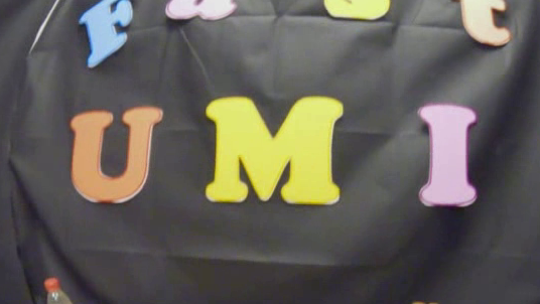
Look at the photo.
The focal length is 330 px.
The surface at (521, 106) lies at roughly 69.1 cm from the camera.
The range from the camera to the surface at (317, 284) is 73.2 cm.
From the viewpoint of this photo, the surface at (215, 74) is 81.6 cm away.
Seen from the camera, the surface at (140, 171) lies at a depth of 82.4 cm.
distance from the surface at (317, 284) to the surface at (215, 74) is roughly 66.2 cm
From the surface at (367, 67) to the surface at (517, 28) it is 51.3 cm.
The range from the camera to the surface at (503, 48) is 71.1 cm.
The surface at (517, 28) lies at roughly 69.5 cm from the camera.
